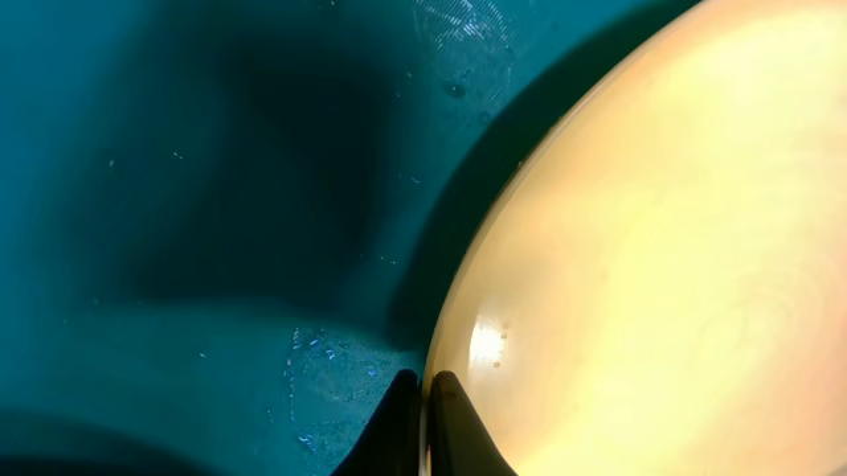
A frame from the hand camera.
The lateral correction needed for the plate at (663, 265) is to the right.
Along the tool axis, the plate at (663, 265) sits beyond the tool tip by two centimetres.
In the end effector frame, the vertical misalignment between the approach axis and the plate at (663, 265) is two centimetres up.
